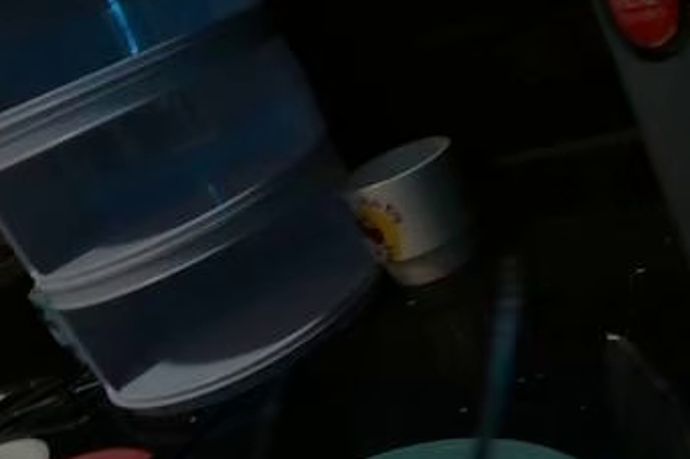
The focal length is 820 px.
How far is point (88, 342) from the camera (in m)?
0.572
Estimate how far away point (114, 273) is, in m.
0.513
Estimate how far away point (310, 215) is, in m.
0.550
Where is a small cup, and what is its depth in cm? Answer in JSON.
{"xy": [407, 203], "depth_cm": 53.5}
